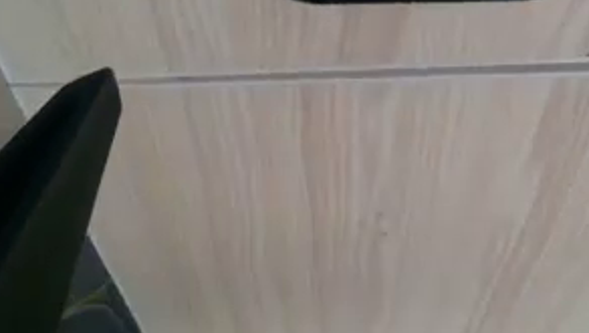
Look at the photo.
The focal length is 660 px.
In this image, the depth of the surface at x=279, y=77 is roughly 0.40m.
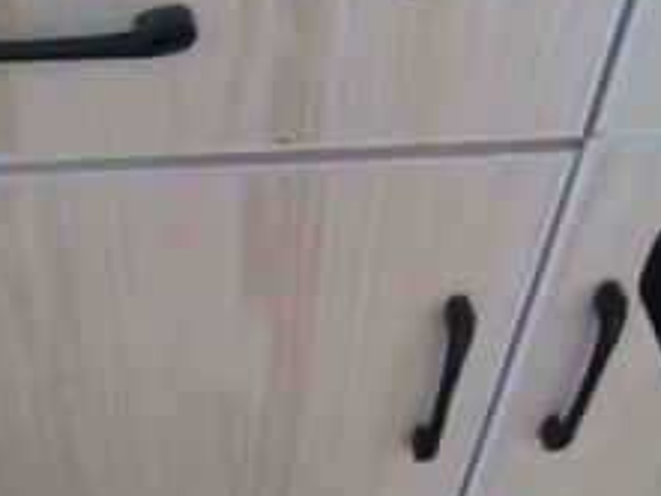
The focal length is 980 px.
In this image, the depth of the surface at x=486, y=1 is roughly 0.40m.
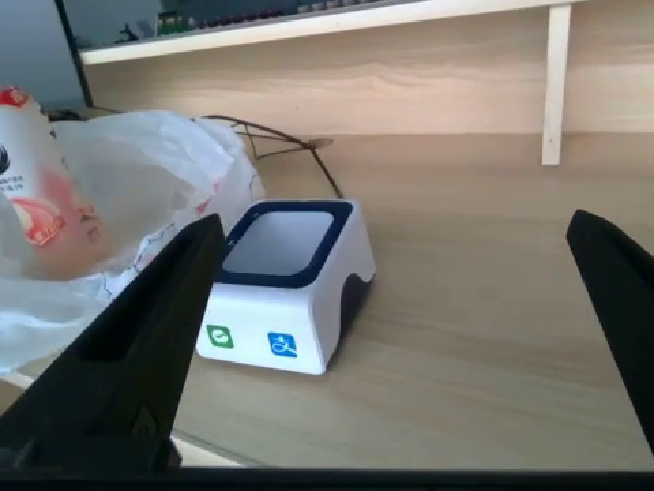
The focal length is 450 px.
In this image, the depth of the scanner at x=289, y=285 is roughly 0.27m.
